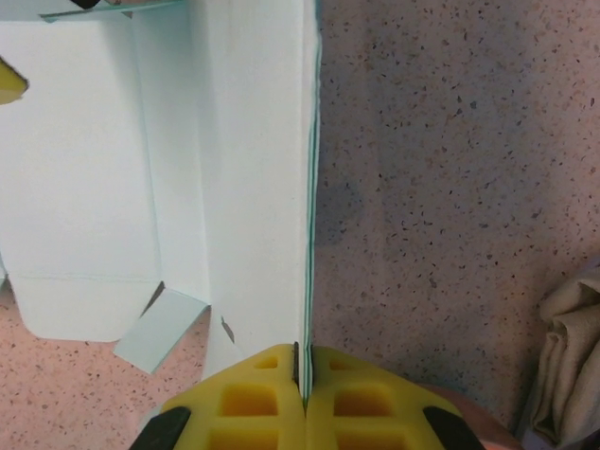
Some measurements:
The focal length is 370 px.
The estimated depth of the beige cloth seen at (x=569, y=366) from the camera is 20.3 centimeters.
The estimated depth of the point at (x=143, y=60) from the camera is 19.7 centimeters.
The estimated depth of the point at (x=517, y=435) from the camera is 24.3 centimeters.
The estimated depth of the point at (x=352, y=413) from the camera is 7.1 centimeters.
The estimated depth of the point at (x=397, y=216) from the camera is 22.5 centimeters.
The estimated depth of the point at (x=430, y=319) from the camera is 23.7 centimeters.
